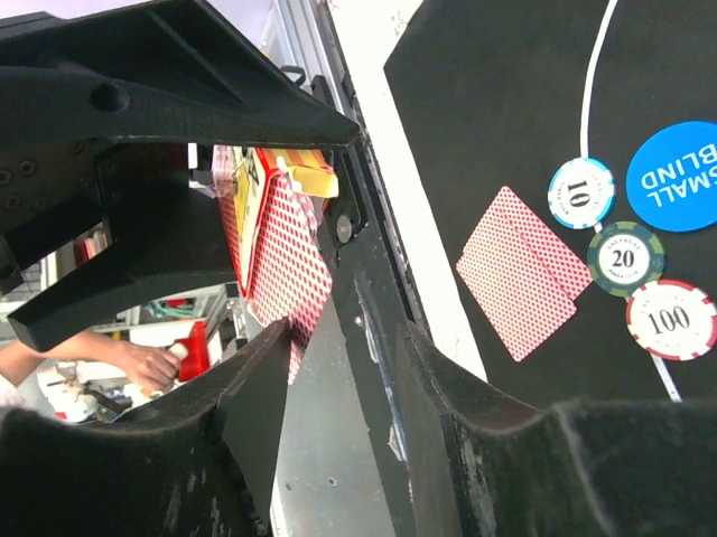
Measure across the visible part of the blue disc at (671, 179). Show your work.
Actual size: about 4.9 cm
Edges: (671, 126), (671, 231)
Size in pixels = 231 - 126 = 105 px
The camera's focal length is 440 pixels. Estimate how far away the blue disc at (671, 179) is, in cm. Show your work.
Distance = focal length * actual size / size in pixels = 440 * 4.9 / 105 = 20.5 cm
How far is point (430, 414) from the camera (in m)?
0.072
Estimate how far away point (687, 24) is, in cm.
20.0
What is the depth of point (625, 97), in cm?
22.6
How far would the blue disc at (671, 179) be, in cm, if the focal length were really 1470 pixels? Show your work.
Distance = focal length * actual size / size in pixels = 1470 * 4.9 / 105 = 68.6 cm
